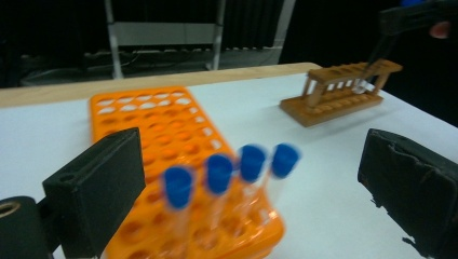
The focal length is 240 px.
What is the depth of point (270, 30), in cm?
261.8
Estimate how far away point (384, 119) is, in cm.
45.0
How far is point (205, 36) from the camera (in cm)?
181.8
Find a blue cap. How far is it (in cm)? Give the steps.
Location: (286, 154)
Edges: (277, 177), (290, 145)
Apparent size = √((290 − 277)² + (177 − 145)²) = 35 px
Real size ≈ 2.2 cm
Distance from the camera = focal length × real size ÷ apparent size = 240 × 2.2 ÷ 35 = 15.1 cm
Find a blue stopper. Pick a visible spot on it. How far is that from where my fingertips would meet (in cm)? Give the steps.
Where the fingertips would meet: pixel (249, 145), depth ≈ 11.4 cm
Blue stopper: pixel (253, 155), depth ≈ 13.4 cm
Forward = object depth − fingertip depth = 13.4 − 11.4 = 2.0 cm
Right of the fingertips ≈ 0.4 cm
Down from the fingertips ≈ 0.7 cm
Distance = √(forward² + right² + down²) = √(2.0² + 0.4² + 0.7²) = 2.2 cm
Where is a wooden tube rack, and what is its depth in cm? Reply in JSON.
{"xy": [328, 100], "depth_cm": 44.4}
